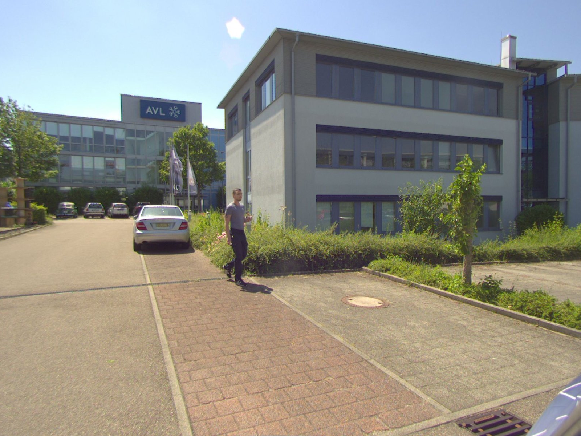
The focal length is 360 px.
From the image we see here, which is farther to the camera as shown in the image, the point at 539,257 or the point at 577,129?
the point at 577,129

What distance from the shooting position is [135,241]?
37.2 feet

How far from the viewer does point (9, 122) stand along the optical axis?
3132 cm

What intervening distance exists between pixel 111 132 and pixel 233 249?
145 ft

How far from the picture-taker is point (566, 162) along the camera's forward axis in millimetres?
22444

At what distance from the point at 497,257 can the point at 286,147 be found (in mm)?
9433

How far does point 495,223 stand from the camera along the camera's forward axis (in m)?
21.4

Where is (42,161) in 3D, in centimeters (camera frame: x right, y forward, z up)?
(-2286, 3267, 499)

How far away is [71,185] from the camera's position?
4186 cm

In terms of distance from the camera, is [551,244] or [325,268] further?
[551,244]

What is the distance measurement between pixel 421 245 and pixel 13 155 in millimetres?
34694

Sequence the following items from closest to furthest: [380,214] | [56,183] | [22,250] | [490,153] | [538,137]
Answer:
[22,250] < [380,214] < [490,153] < [538,137] < [56,183]

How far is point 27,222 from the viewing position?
2222 centimetres

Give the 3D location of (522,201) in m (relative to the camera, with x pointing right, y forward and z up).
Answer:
(13.75, 21.73, 0.93)

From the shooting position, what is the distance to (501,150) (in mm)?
21682

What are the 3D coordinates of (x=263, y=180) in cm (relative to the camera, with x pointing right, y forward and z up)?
(-145, 1948, 198)

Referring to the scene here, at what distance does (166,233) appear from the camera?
36.0 feet

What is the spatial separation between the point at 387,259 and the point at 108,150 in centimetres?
4478

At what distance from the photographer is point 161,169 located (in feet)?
128

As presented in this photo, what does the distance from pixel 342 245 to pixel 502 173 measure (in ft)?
56.0

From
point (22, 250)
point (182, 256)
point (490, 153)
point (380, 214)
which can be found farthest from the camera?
point (490, 153)

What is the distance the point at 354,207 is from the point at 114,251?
36.6 ft
